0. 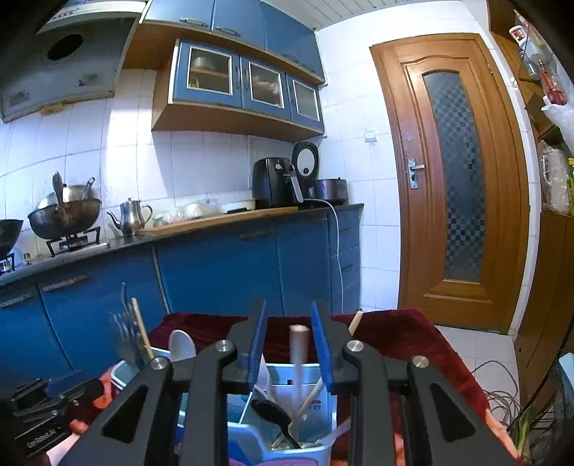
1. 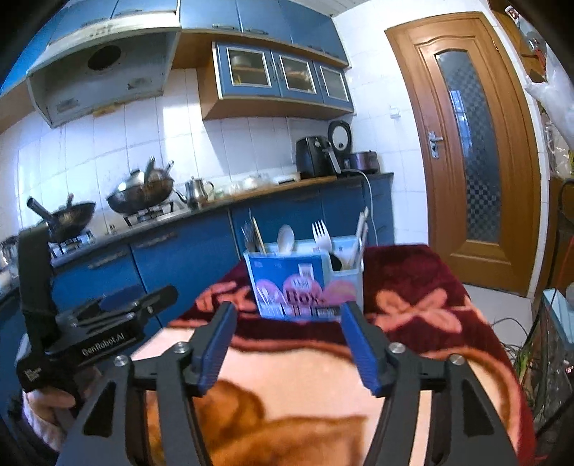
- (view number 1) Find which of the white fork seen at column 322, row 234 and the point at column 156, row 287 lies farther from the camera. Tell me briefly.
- Probably the point at column 156, row 287.
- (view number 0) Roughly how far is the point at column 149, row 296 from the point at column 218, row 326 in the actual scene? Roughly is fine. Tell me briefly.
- Looks like 26 cm.
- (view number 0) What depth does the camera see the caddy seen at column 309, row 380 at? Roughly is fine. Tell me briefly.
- Estimated at 15 cm.
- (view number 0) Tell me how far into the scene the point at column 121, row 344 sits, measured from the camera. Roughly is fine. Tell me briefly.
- Roughly 15 cm from the viewpoint.
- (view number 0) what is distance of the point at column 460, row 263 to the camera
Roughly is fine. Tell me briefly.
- It's about 101 cm away.
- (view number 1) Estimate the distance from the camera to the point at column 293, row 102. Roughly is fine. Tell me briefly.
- The depth is 112 cm.
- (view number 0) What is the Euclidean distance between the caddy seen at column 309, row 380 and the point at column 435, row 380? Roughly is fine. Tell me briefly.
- My estimate is 12 cm.
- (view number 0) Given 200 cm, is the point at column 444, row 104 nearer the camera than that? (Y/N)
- Y
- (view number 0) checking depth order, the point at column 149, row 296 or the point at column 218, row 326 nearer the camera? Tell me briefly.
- the point at column 218, row 326
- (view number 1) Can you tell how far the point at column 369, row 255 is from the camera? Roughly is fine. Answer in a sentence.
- The camera is 56 cm from the point at column 369, row 255.
